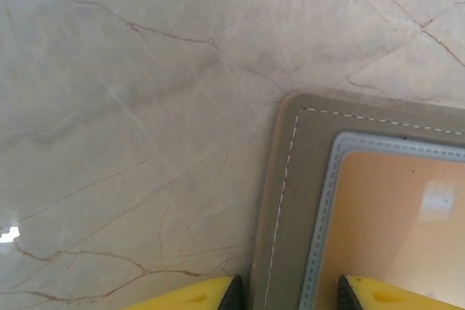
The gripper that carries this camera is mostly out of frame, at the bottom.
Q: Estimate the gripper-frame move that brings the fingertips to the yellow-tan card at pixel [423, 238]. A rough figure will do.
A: right: 34 millimetres; up: 8 millimetres; forward: 12 millimetres
